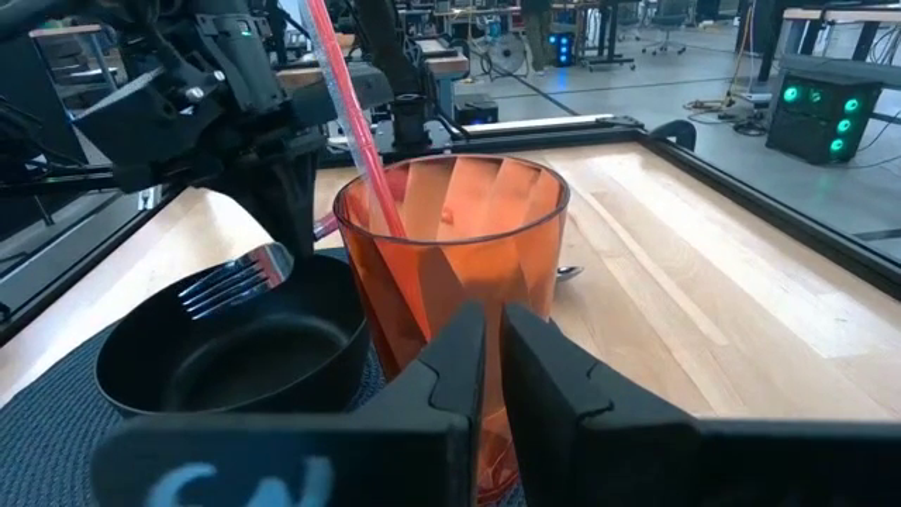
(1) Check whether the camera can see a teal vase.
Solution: No
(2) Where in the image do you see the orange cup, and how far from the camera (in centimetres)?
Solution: <451, 254>, 13.8cm
